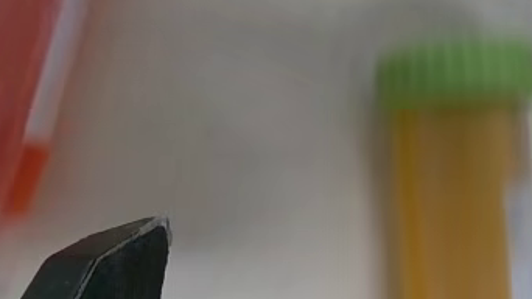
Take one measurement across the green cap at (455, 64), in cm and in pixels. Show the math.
True span ≈ 1.4 cm
Edge pixels: (454, 40), (459, 105)
Span in the image = √((459 − 454)² + (105 − 40)²) = 65 px
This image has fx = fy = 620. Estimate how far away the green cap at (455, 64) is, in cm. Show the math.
Distance = focal length × true span / span in the image = 620 × 1.4 / 65 = 13.4 cm
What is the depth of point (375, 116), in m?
0.150
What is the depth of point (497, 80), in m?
0.130
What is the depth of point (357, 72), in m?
0.149
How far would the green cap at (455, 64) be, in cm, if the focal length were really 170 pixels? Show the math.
Distance = focal length × true span / span in the image = 170 × 1.4 / 65 = 3.7 cm
